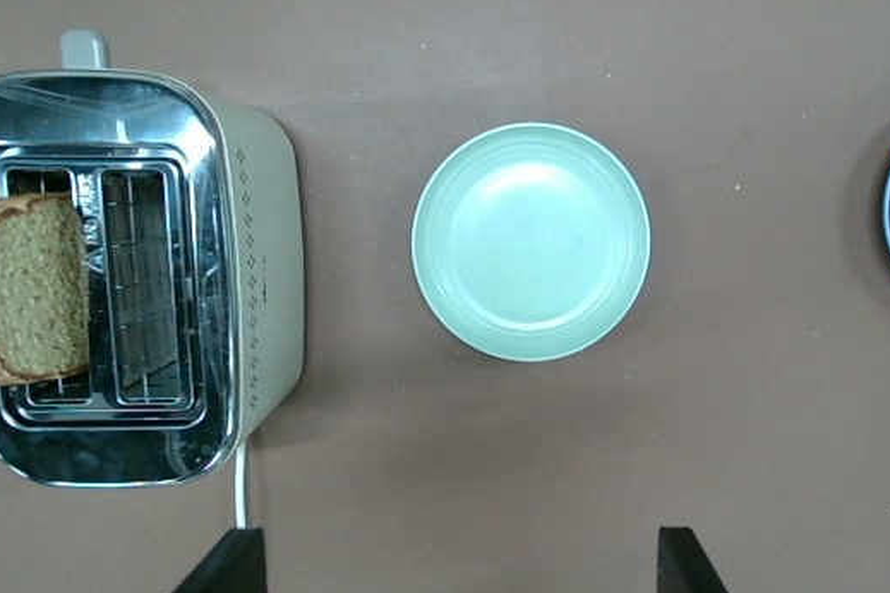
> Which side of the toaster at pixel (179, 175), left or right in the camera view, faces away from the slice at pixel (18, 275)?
right
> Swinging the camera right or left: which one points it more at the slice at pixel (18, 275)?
left
